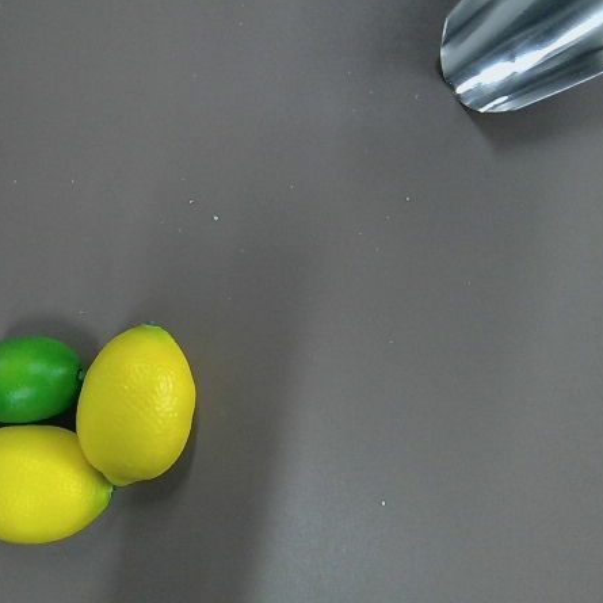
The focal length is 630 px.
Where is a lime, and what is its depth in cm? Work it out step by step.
Pixel: (23, 380)
Endpoints: (25, 336), (25, 422)
Size in pixels = 422 - 336 = 86 px
Real size ≈ 5.1 cm
Distance = focal length * real size / size in pixels = 630 * 5.1 / 86 = 37.4 cm
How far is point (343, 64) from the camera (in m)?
0.392
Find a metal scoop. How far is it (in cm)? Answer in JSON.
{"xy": [548, 21], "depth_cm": 35.3}
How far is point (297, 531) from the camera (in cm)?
37.9
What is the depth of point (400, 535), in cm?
36.9
